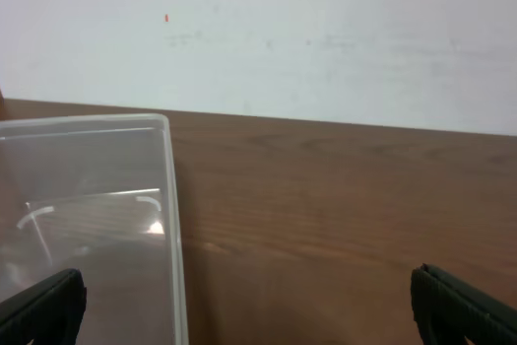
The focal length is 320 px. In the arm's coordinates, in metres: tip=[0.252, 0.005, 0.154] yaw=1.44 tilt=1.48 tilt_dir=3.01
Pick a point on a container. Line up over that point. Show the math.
Container: at (58, 183)
Going straight down, the gripper lands: below the image
Offset right in the image ≈ -0.230 m
Offset up in the image ≈ 0.247 m
Image right, in the arm's axes = (cos(yaw), sin(yaw)) = (cos(1.44), sin(1.44)) = (0.130, 0.991)
Image up, in the arm's axes = (-sin(yaw), cos(yaw)) = (-0.991, 0.130)
Move = offset right × image right + offset up × image up = -0.230 × (0.130, 0.991) + 0.247 × (-0.991, 0.130) = (-0.275, -0.196) m
Target = tip + move = (0.252, 0.005) + (-0.275, -0.196) = (-0.023, -0.191) m
Length of the move = √((-0.275)² + (-0.196)²) = 0.338 m
Lined up to begin with (within 0.02 m)? 0.338 ≥ 0.02, so no
